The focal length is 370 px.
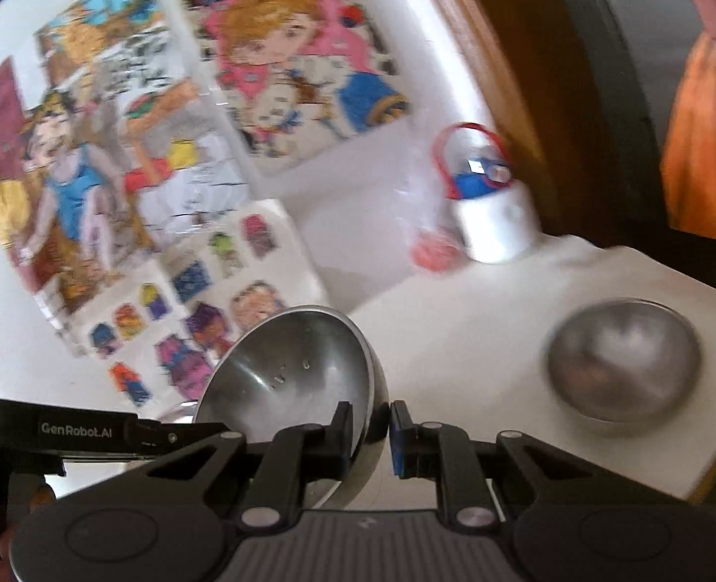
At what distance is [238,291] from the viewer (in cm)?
51.0

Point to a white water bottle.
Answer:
(493, 216)

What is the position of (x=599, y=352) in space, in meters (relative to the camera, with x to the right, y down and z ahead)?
(0.190, 0.045, 0.239)

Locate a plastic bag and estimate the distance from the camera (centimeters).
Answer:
(433, 246), 50.6 centimeters

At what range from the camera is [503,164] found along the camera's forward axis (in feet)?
1.417

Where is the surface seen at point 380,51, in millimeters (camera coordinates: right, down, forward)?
(32, -378, 484)

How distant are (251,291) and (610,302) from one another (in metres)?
0.450

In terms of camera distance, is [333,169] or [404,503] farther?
[333,169]

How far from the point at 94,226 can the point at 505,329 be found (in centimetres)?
54.9

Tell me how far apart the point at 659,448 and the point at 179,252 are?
56.8 centimetres

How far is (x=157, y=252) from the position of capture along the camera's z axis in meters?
0.456

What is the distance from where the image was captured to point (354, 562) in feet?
0.139

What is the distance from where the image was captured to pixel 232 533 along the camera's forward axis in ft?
0.157

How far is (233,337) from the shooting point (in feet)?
1.710

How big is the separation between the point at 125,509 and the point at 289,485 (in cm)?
3.3

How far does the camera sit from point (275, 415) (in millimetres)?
181

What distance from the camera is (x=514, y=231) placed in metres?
0.457

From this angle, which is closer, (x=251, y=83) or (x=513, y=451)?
(x=513, y=451)

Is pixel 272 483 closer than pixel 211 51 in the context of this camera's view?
Yes
